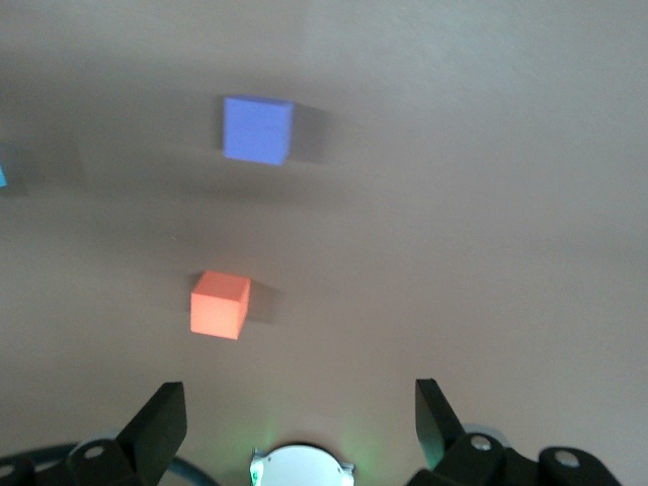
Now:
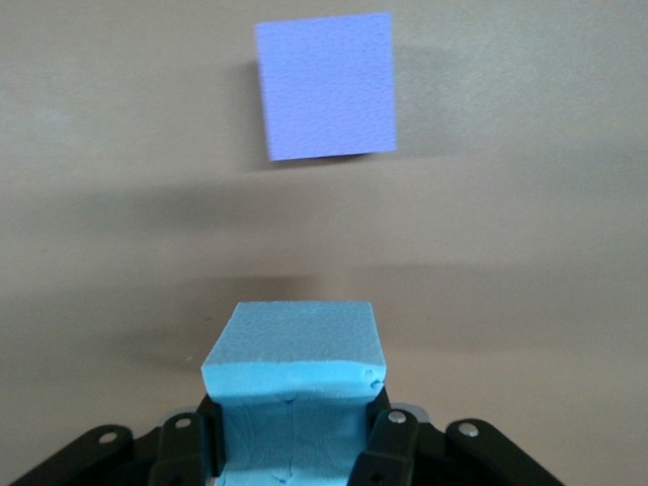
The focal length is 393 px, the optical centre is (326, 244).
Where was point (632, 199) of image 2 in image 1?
[414, 202]
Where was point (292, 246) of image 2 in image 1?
[242, 186]
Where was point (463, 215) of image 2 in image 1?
[330, 190]
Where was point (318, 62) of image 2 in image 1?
[258, 115]
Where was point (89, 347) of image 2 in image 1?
[129, 215]
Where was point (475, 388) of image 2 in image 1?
[324, 279]
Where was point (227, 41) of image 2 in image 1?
[226, 79]
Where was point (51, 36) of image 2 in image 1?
[138, 55]
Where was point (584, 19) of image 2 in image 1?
[401, 110]
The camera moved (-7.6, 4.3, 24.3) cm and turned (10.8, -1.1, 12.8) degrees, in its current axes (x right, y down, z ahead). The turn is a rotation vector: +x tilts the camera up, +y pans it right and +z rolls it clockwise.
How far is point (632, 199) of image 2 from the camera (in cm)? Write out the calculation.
In image 1: (414, 202)
Lens distortion: small
Without the rotation = (414, 202) rotated by (-10.8, 1.1, -12.8) degrees = (418, 256)
Disparity in x = 418 - 632 = -214 px
Pixels from centre = 418 - 326 = 92 px
Depth = (focal length * move right - pixels from centre * move ahead) / disparity = (393 * (-7.6) - 92 * 24.3) / (-214) = (-2986.8 - 2235.6) / (-214) = -5222.4 / (-214) = 24.4 cm
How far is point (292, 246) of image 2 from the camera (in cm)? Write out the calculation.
In image 1: (242, 186)
Lens distortion: small
Without the rotation = (242, 186) rotated by (-10.8, 1.1, -12.8) degrees = (248, 279)
Disparity in x = 248 - 292 = -44 px
Pixels from centre = 248 - 326 = -78 px
Depth = (focal length * move right - pixels from centre * move ahead) / disparity = (393 * (-7.6) - (-78) * 24.3) / (-44) = (-2986.8 - (-1895.4)) / (-44) = -1091.4 / (-44) = 24.8 cm
